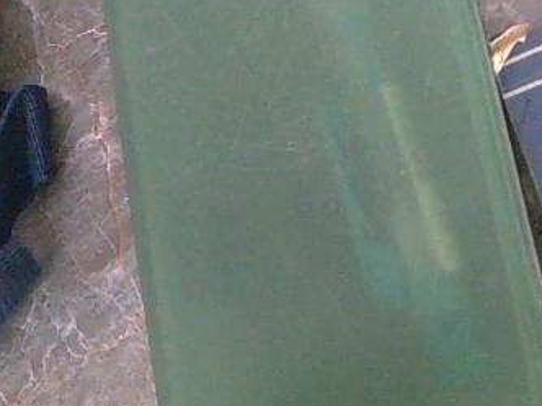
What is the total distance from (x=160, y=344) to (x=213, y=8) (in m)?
0.063

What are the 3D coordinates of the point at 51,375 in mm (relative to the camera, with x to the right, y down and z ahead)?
(-57, 45, 165)

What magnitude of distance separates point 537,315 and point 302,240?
3.9 centimetres

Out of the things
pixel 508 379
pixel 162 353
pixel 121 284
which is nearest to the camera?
pixel 508 379

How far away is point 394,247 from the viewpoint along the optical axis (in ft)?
0.329

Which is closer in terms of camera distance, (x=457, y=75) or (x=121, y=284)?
(x=457, y=75)

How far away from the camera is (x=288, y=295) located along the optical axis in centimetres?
10.8

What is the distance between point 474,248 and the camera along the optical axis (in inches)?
3.80

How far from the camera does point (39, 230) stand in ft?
0.562

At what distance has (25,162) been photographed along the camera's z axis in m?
0.160

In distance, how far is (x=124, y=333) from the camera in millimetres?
155

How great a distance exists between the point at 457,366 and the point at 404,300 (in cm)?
1.3

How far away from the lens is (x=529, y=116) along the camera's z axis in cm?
10.4

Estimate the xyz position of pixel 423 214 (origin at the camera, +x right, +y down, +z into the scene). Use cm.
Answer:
(2.4, 0.2, 9.9)

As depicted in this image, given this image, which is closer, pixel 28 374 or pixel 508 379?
pixel 508 379

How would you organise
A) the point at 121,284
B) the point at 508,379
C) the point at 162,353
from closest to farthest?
the point at 508,379, the point at 162,353, the point at 121,284

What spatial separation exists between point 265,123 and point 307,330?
36mm

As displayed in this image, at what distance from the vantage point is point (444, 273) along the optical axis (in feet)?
0.321

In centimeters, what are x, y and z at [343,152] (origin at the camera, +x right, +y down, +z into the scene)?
(1.2, -0.8, 10.4)

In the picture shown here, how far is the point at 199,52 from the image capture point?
0.389 feet

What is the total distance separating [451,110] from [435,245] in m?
0.021
